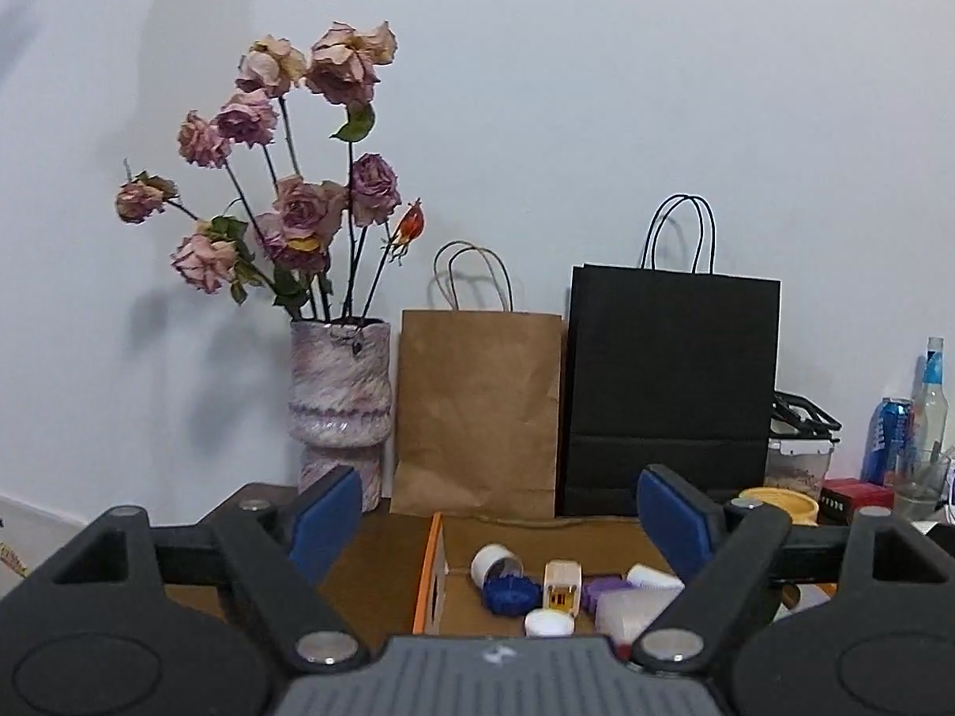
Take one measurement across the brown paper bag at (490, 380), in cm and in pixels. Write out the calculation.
Real size ≈ 20.9 cm
Edges: (398, 376), (559, 383)
Size in the image = √((559 − 398)² + (383 − 376)²) = 161 px
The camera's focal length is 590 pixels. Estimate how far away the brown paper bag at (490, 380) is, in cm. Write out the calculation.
Distance = focal length × real size ÷ size in the image = 590 × 20.9 ÷ 161 = 76.6 cm
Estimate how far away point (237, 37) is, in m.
0.771
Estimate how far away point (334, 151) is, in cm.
78.2
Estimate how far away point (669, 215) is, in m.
0.780
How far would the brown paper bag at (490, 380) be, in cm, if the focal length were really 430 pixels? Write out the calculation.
Distance = focal length × real size ÷ size in the image = 430 × 20.9 ÷ 161 = 55.8 cm
